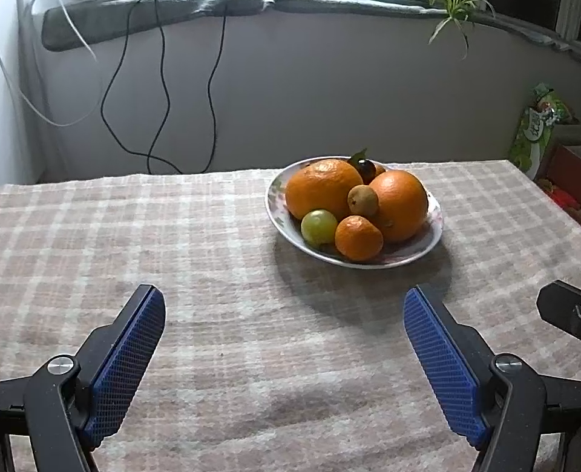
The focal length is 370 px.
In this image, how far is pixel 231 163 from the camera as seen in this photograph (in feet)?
2.490

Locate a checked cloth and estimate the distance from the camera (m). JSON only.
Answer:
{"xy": [200, 272], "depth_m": 0.323}

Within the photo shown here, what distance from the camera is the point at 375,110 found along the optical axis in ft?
2.453

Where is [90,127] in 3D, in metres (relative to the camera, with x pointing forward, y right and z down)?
(0.623, -0.388, -0.199)

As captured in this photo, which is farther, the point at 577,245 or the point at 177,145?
the point at 177,145

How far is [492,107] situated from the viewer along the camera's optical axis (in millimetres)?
812

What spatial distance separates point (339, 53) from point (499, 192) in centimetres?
40.1

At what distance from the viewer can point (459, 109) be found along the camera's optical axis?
79.2 cm

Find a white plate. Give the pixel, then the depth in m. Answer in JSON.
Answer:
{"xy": [431, 238], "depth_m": 0.330}

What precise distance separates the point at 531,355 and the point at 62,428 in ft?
1.070

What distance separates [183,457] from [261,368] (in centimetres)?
8.5

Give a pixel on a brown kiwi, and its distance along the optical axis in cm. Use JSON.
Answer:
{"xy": [362, 200], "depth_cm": 30.5}

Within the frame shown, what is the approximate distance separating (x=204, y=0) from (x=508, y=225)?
1.925 ft

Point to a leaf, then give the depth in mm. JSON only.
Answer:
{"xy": [365, 168], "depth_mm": 363}

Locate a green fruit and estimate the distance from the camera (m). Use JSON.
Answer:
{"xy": [319, 227], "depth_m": 0.310}

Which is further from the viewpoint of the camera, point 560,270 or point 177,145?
point 177,145

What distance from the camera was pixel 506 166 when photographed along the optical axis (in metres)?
0.520

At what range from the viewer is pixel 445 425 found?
218mm

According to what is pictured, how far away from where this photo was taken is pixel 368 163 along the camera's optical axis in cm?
36.5

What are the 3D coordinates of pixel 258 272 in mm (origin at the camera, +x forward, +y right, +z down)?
(330, -29, 32)

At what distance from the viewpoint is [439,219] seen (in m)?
0.349

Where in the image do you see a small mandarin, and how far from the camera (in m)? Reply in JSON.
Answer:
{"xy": [358, 238], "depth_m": 0.288}

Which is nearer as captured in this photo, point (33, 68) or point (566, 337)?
point (566, 337)
